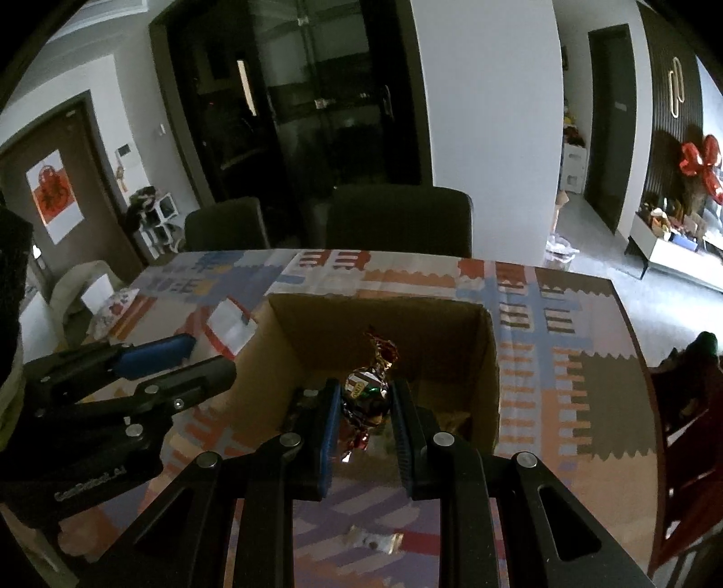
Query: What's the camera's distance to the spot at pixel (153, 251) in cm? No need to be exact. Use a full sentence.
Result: The camera depth at the spot at pixel (153, 251) is 180cm.
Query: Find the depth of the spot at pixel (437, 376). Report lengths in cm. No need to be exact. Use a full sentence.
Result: The spot at pixel (437, 376) appears at a camera distance of 33cm.
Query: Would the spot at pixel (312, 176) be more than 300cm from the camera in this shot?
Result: no
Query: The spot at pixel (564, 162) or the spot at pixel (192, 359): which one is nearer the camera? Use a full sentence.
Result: Between the spot at pixel (192, 359) and the spot at pixel (564, 162), the nearer to the camera turns out to be the spot at pixel (192, 359).
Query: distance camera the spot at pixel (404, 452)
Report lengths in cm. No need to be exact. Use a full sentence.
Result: From the lens, the spot at pixel (404, 452) is about 8cm away.
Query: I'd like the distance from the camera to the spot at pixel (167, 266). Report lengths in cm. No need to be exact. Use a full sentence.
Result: The camera is separated from the spot at pixel (167, 266) by 80cm.
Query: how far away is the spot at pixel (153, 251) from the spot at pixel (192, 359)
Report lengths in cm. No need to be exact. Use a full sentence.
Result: The 3D distance between the spot at pixel (192, 359) and the spot at pixel (153, 251) comes to 241cm.
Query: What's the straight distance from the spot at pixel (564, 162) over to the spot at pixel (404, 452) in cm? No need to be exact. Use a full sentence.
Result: As the crow flies, the spot at pixel (564, 162) to the spot at pixel (404, 452) is 357cm.
